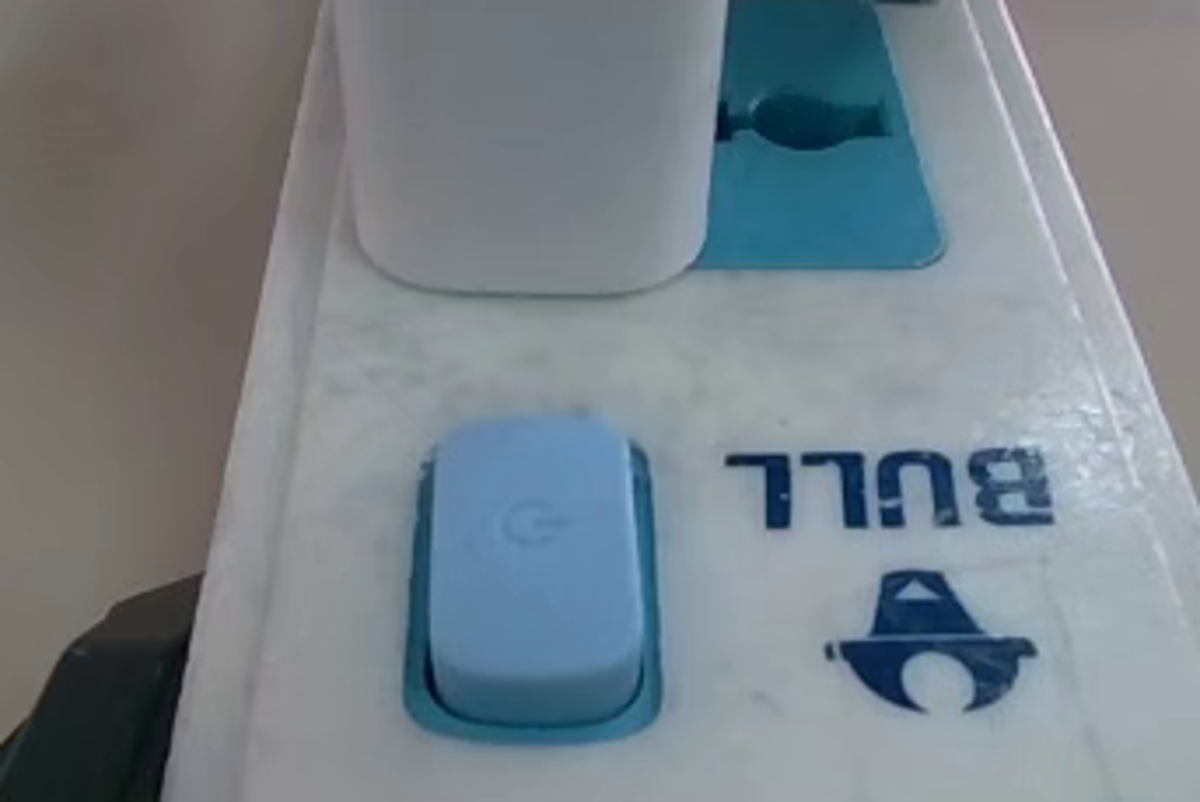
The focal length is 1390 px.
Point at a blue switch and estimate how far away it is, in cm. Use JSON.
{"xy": [537, 583], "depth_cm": 7.3}
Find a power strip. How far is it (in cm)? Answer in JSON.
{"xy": [823, 709], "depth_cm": 7.1}
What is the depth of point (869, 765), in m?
0.069
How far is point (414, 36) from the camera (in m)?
0.081
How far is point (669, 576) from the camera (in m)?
0.077
